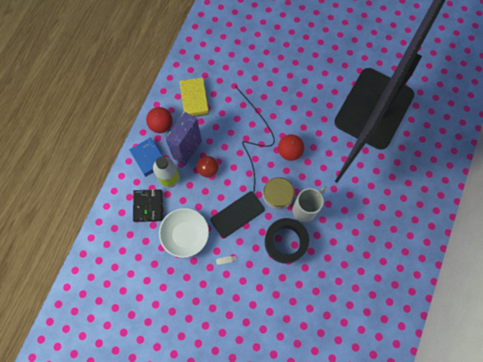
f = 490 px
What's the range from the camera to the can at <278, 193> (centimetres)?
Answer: 131 centimeters
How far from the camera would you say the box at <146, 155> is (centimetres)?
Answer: 134 centimeters
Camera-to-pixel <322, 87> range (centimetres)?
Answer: 144 centimeters
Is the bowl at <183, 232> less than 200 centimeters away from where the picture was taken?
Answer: yes
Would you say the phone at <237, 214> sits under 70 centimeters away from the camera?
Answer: no
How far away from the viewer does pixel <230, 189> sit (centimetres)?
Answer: 135 centimeters
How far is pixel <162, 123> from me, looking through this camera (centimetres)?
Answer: 134 centimeters
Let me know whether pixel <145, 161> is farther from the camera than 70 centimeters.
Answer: yes
